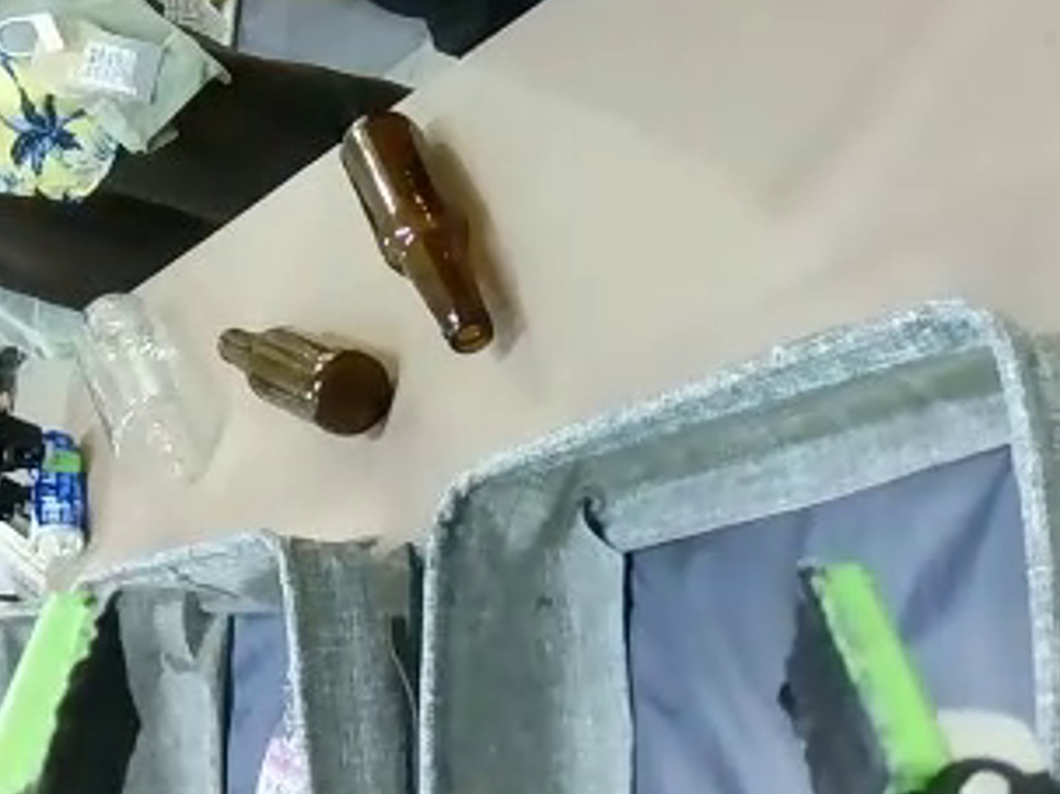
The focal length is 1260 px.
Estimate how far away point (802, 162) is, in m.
0.54
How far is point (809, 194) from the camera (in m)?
0.53
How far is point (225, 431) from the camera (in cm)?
94.2
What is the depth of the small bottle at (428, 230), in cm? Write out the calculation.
Actual span ≈ 5.0 cm
Edges: (383, 253), (461, 214)
Span in the image = √((461 - 383)² + (253 - 214)²) = 87 px
Depth = focal length × actual span / span in the image = 1260 × 5.0 / 87 = 72.4 cm
